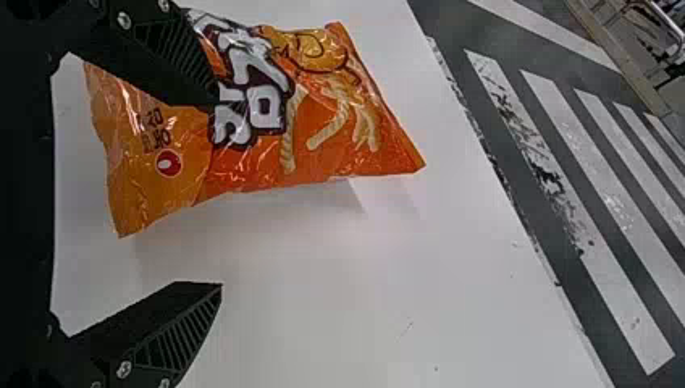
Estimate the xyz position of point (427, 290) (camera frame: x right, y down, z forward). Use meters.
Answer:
(0.068, 0.083, 0.299)

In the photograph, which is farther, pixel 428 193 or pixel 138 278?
pixel 428 193

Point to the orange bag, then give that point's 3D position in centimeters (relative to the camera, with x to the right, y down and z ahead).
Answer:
(323, 122), at (-1.6, -4.8, 24.1)

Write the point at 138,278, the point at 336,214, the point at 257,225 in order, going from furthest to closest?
the point at 336,214
the point at 257,225
the point at 138,278

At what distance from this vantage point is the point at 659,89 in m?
4.876

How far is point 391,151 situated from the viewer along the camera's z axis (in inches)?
11.23

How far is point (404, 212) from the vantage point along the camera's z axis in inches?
13.10

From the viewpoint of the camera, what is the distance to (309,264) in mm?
258

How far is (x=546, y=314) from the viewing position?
358mm

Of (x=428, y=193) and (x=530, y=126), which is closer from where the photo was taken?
(x=428, y=193)

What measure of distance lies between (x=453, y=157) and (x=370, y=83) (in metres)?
0.178

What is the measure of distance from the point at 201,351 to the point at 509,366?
0.253 meters

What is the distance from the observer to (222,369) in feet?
0.649

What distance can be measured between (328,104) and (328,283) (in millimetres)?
128

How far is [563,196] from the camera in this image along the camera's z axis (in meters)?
2.196

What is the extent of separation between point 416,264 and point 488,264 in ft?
0.315

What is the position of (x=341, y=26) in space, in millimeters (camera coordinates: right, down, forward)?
(-6, -149, 314)

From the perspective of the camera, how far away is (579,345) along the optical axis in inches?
14.13
